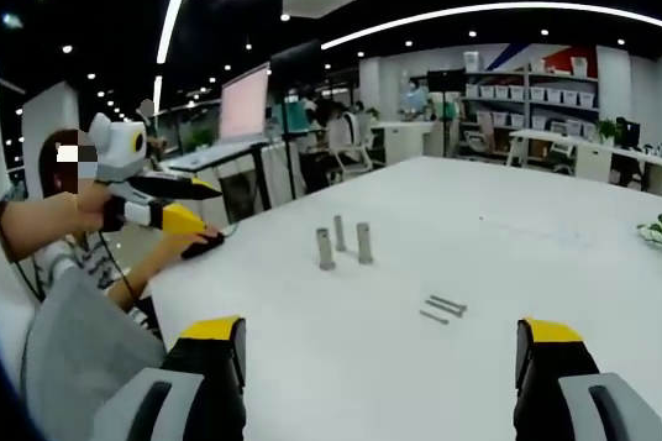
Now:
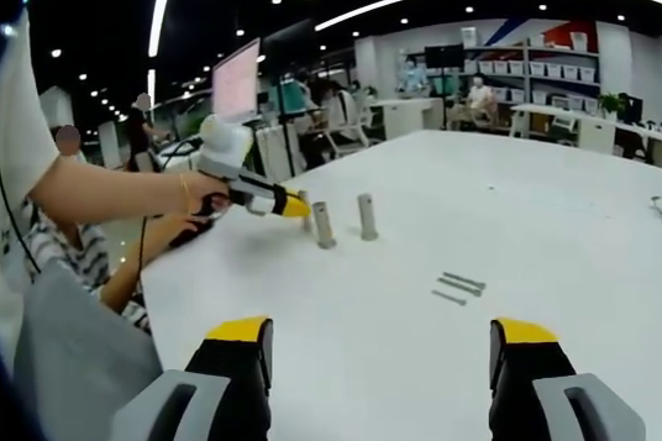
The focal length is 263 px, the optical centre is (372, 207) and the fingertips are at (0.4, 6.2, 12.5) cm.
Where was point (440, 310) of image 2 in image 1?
[426, 330]
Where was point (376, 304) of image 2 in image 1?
[369, 321]
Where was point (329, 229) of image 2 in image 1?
[329, 252]
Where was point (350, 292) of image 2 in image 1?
[346, 309]
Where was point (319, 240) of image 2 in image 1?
[320, 262]
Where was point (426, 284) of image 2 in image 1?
[415, 305]
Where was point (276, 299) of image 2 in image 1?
[273, 314]
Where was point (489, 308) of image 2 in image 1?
[470, 328]
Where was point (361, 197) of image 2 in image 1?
[359, 225]
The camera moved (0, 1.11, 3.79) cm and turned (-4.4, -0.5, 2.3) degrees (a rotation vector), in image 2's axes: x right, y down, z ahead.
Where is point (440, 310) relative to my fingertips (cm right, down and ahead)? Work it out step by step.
Same point in image 1: (426, 330)
Lens distortion: small
Without the rotation = (426, 330) rotated by (4.4, 0.5, -2.3) degrees = (431, 304)
Shift in x = 431 - 440 = -9 px, too small to triangulate
Depth: about 23.7 cm
Right of the camera: about 6.6 cm
Down from the camera: about 10.1 cm
From the fingertips = (right, down, depth) - fingertips = (6.6, 10.1, 23.7) - (0.4, 6.2, 12.5) = (6.2, 3.9, 11.2) cm
Between the fingers? no
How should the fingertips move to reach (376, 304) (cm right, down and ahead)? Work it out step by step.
Same point in image 1: (369, 321)
Lens distortion: small
Without the rotation = (369, 321) rotated by (4.4, 0.5, -2.3) degrees = (375, 298)
Shift in y = 298 - 304 = -6 px, too small to triangulate
Depth: about 25.6 cm
Right of the camera: about 0.3 cm
Down from the camera: about 9.9 cm
From the fingertips = (right, down, depth) - fingertips = (0.3, 9.9, 25.6) - (0.4, 6.2, 12.5) = (-0.1, 3.7, 13.1) cm
Between the fingers? no
